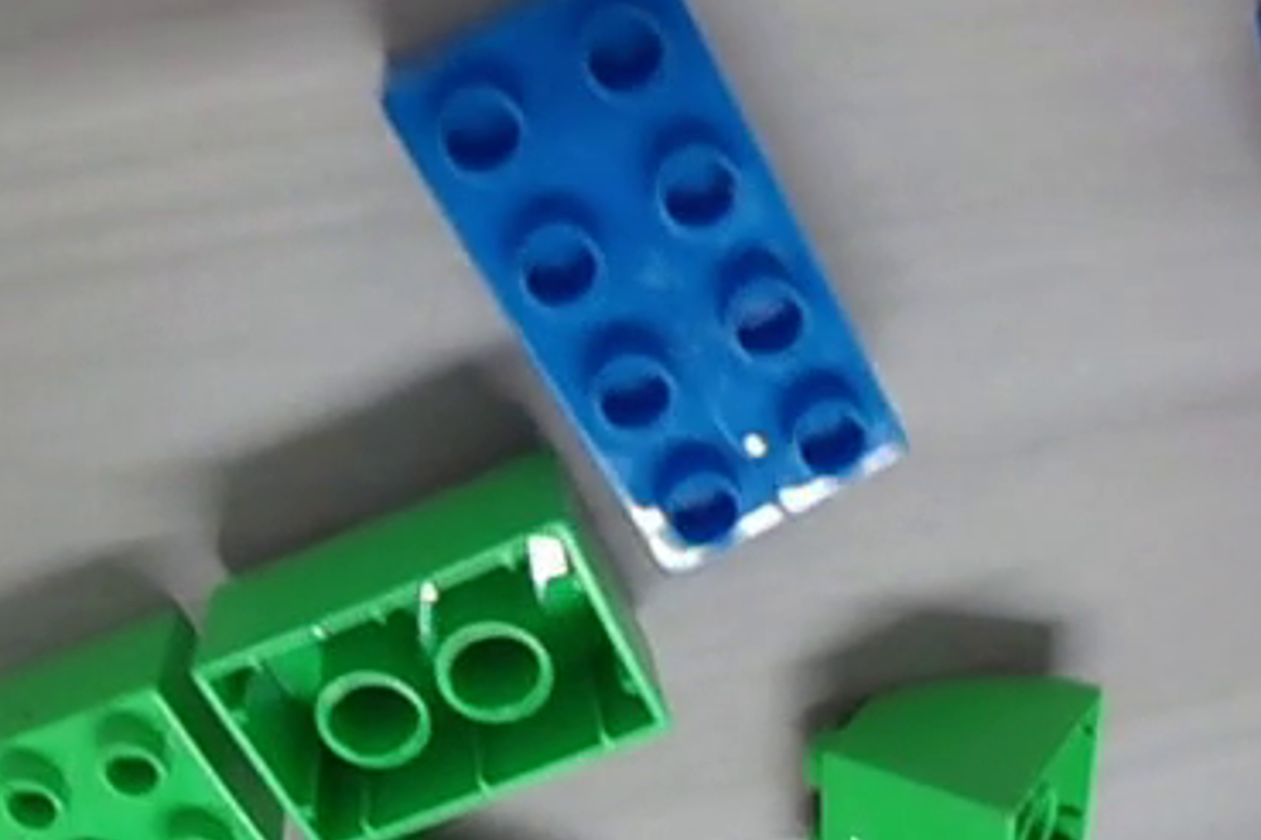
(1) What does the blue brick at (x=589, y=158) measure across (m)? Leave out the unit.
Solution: 0.030
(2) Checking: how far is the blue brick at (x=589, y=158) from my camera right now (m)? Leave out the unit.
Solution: 0.144
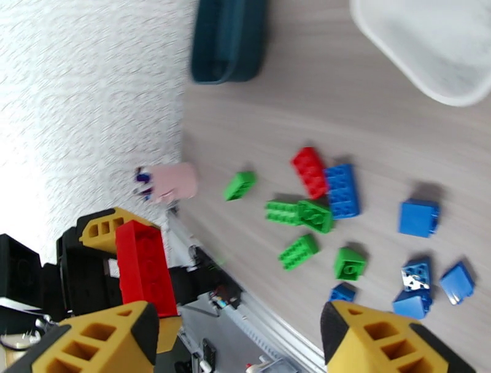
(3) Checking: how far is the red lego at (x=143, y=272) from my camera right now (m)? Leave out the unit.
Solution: 0.145
